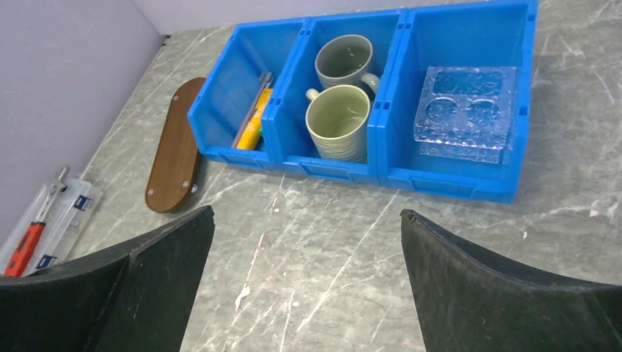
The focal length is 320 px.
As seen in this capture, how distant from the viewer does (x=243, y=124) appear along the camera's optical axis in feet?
1.931

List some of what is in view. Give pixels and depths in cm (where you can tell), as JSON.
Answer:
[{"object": "dark-brown tray", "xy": [174, 150], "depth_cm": 59.9}, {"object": "clear square holder", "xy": [466, 113]}]

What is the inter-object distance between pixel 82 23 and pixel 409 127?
2.590 feet

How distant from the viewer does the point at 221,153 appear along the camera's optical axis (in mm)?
515

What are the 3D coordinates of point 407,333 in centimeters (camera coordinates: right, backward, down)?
(10.3, -36.1, 18.1)

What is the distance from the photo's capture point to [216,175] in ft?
1.877

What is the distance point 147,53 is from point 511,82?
904mm

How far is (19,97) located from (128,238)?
0.391m

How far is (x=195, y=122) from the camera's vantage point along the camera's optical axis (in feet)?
1.647

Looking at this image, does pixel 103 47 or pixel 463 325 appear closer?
pixel 463 325

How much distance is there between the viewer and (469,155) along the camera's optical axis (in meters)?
0.416

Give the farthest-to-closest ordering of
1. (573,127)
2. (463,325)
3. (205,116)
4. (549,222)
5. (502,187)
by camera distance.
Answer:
(205,116)
(573,127)
(549,222)
(502,187)
(463,325)

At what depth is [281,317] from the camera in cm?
41.6

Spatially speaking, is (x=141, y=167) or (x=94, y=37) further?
(x=94, y=37)

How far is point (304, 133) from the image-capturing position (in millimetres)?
502

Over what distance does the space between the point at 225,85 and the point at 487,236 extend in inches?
18.13

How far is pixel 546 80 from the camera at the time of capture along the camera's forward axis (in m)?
0.444

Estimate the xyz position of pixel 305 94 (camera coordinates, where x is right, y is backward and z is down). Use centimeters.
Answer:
(-1.7, -48.2, -12.0)
